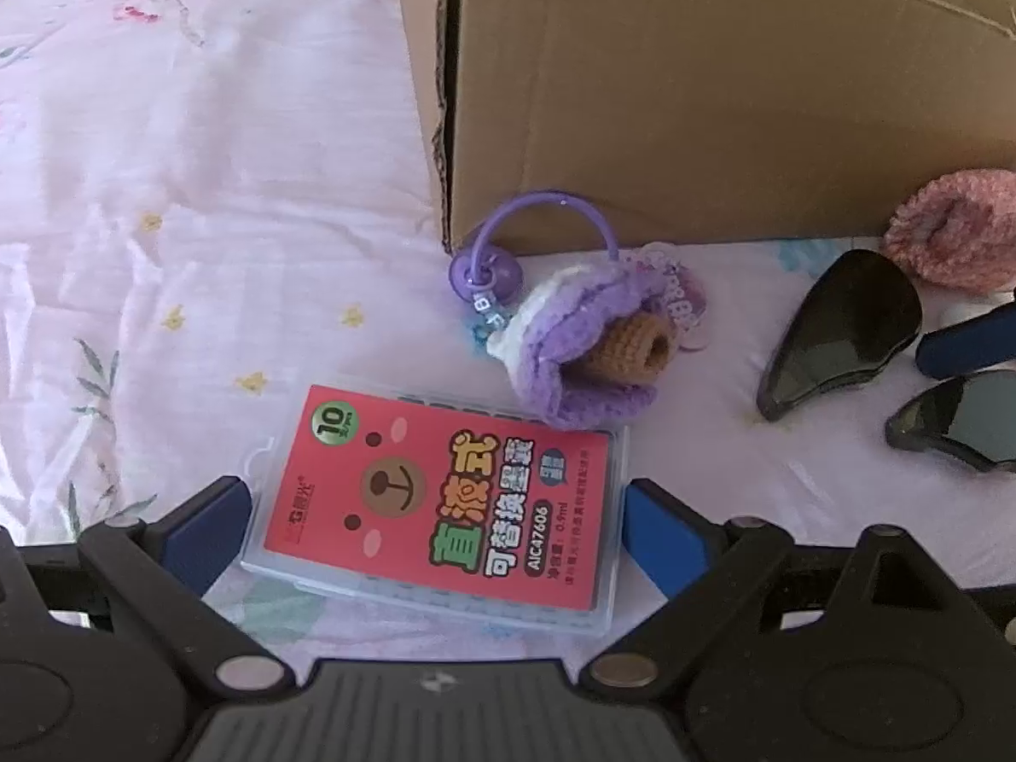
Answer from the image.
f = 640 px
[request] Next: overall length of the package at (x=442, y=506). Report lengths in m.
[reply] roughly 0.082 metres
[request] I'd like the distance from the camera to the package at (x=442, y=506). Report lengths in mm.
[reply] roughly 140 millimetres
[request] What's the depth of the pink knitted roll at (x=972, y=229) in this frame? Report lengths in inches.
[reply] roughly 6.1 inches
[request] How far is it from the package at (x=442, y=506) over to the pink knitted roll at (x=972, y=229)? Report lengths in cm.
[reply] roughly 19.5 centimetres
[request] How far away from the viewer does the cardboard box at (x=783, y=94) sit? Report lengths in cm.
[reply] roughly 13.7 centimetres
